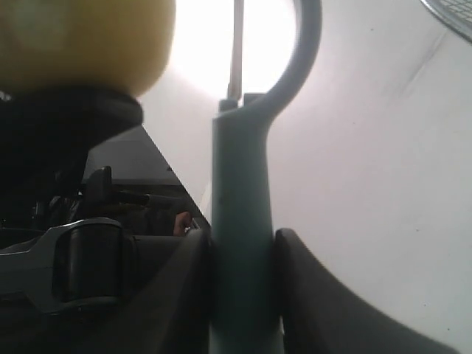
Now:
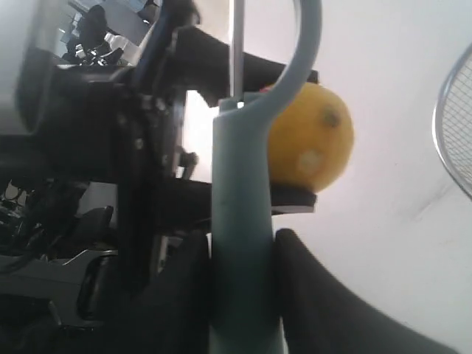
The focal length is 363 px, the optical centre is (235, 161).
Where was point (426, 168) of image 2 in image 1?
[410, 21]
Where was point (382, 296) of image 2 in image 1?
[379, 199]
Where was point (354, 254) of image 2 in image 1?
[340, 157]
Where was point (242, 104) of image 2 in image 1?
moved
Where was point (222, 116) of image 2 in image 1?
moved
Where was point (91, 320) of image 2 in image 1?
[73, 300]
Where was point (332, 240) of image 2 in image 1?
[314, 146]
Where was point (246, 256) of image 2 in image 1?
moved
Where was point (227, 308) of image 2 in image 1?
moved
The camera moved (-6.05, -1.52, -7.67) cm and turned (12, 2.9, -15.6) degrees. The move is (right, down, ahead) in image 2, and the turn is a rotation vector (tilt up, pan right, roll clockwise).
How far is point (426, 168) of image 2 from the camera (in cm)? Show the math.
In image 1: (410, 21)
Lens distortion: small
Corrected for the turn = (410, 21) rotated by (-12, -2.9, 15.6) degrees = (400, 150)
Shift in x = 400 - 426 = -26 px
Pixels from centre = 400 - 235 = 165 px
Depth = (focal length · move right - pixels from centre · move ahead) / shift = (363 · (-6.05) - 165 · (-7.67)) / (-26) = (-2196.15 - (-1265.55)) / (-26) = -930.6 / (-26) = 35.8 cm
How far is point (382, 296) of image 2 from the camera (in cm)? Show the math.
In image 1: (379, 199)
Lens distortion: small
Corrected for the turn = (379, 199) rotated by (-12, -2.9, 15.6) degrees = (339, 314)
Shift in x = 339 - 382 = -43 px
Pixels from centre = 339 - 235 = 104 px
Depth = (focal length · move right - pixels from centre · move ahead) / shift = (363 · (-6.05) - 104 · (-7.67)) / (-43) = (-2196.15 - (-797.68)) / (-43) = -1398.47 / (-43) = 32.5 cm
